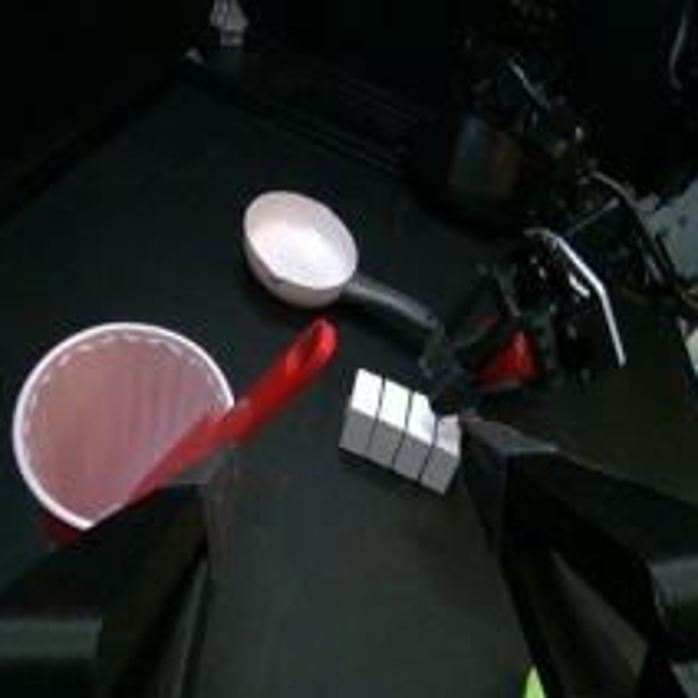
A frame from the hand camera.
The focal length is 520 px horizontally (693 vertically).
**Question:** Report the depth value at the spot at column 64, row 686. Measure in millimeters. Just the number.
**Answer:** 66

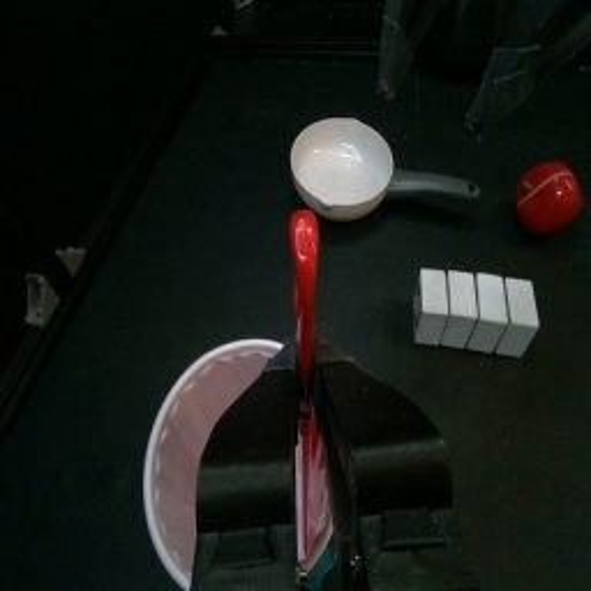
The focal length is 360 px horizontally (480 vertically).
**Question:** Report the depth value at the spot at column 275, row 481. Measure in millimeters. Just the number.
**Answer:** 70

